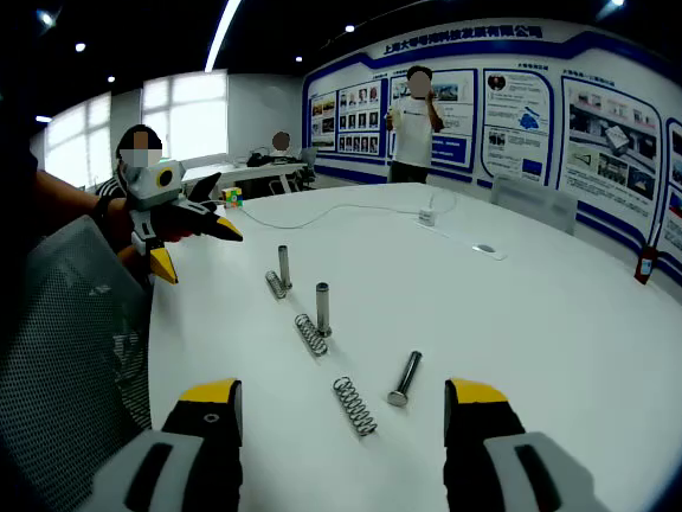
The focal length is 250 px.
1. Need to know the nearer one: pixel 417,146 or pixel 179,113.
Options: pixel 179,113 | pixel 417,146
pixel 417,146
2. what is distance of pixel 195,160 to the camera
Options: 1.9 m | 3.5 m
3.5 m
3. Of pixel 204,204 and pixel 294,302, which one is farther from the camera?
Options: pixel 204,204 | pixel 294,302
pixel 204,204
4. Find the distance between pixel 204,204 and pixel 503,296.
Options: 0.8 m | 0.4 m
0.8 m
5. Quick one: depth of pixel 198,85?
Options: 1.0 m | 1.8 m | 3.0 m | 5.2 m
3.0 m
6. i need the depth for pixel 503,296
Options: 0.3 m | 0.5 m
0.3 m
